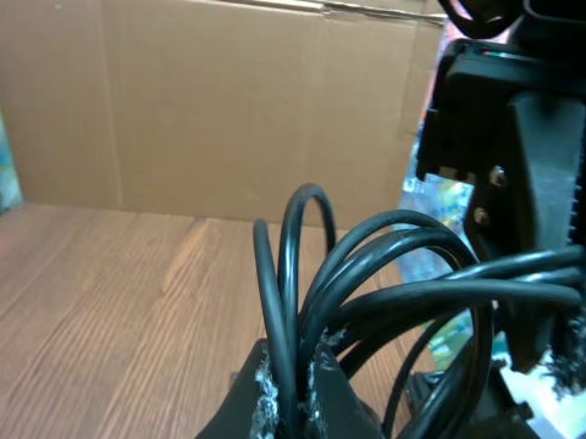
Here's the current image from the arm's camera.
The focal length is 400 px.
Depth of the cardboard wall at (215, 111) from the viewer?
I'd estimate 0.76 m.
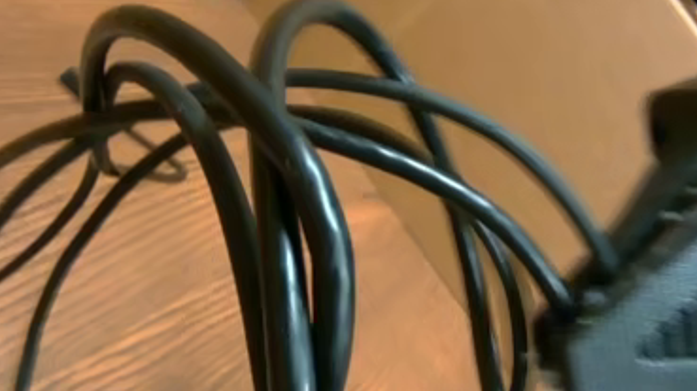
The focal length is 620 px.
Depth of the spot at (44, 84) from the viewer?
I'd estimate 0.52 m.
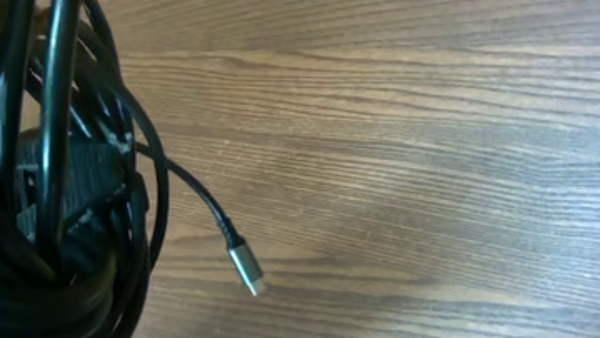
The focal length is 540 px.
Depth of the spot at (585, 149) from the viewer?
I'd estimate 0.35 m.
